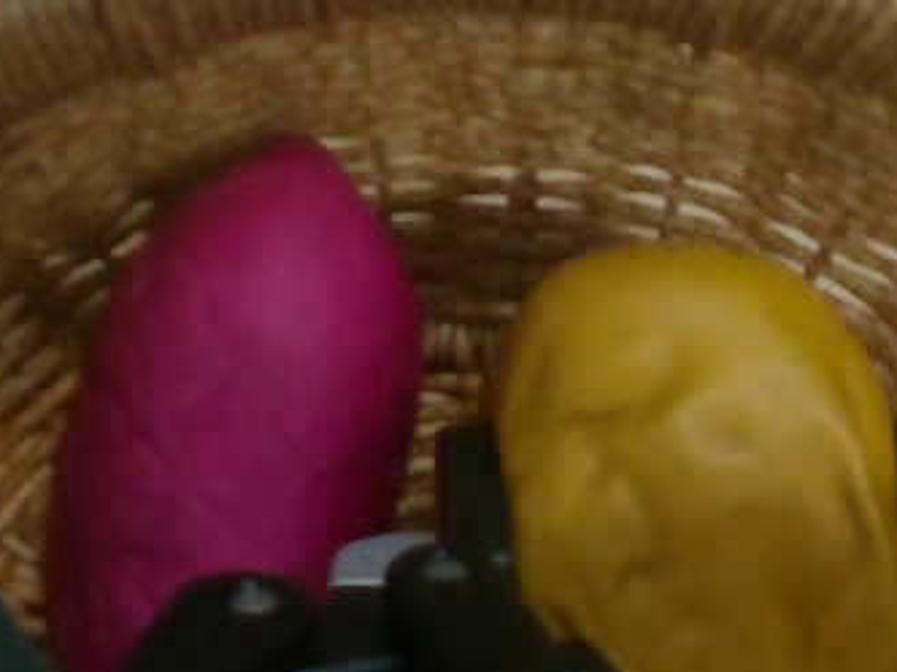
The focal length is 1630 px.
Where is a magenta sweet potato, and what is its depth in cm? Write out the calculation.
Pixel: (239, 381)
Edge pixels: (79, 393), (405, 458)
Size in the image = sqrt((405 - 79)^2 + (458 - 393)^2) = 332 px
Actual size ≈ 4.5 cm
Distance from the camera = focal length * actual size / size in the image = 1630 * 4.5 / 332 = 22.1 cm
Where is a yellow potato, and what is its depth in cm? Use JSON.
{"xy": [714, 381], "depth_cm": 16.1}
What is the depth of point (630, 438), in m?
0.16
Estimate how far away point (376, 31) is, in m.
0.20
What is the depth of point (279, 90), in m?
0.22
